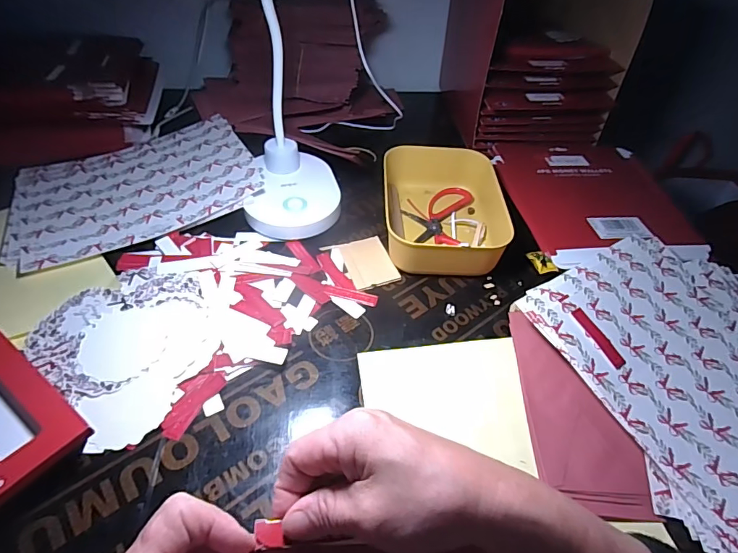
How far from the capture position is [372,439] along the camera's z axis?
0.758ft

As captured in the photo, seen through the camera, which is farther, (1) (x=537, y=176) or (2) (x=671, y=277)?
(1) (x=537, y=176)

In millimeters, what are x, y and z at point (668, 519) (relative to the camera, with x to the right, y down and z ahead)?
(231, 187, 336)

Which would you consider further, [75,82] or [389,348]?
[75,82]

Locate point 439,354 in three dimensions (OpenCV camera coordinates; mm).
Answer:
(70, 76, 434)

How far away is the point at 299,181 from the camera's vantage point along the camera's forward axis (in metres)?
0.57

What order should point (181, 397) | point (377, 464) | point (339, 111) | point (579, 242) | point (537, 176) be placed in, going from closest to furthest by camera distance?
point (377, 464) < point (181, 397) < point (579, 242) < point (537, 176) < point (339, 111)

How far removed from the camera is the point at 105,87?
1.986 feet

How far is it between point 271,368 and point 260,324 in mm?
46

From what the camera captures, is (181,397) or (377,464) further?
(181,397)

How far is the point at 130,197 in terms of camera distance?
1.841 ft

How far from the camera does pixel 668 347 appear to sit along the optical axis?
0.40 m

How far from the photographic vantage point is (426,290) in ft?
1.60

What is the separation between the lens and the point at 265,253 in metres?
0.51

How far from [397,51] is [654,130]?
64.7 cm

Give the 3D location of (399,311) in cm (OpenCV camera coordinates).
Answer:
(3.3, 3.7, 46.9)

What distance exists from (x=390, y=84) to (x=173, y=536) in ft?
2.55

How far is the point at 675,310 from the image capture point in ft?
1.37

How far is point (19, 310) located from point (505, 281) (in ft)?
1.62

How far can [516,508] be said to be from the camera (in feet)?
0.69

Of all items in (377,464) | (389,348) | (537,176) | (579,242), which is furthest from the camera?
(537,176)

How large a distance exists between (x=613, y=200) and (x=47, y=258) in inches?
26.16

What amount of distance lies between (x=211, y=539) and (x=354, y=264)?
319 mm
